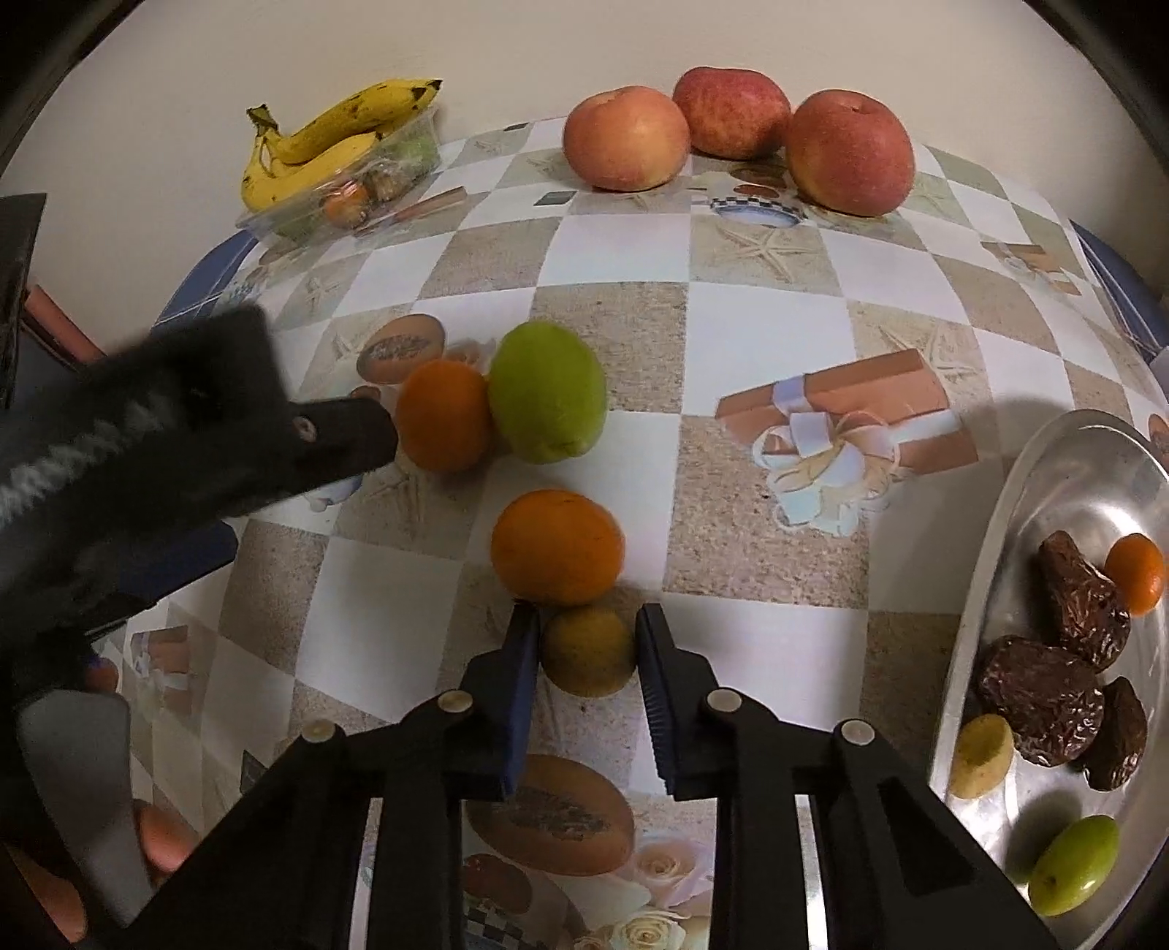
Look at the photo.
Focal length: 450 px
Does the green fruit at (546, 384) span more than 0.98 inches in width?

yes

Down or up in the picture: which way must the small yellow-green fruit at (586, 647) go to end up at the green fruit at (546, 384)?

up

Is the orange at (557, 549) less than 3 inches wide?

yes

Image-space vertical direction needed to move the green fruit at (546, 384) onto the orange at (557, 549): up or down?

down

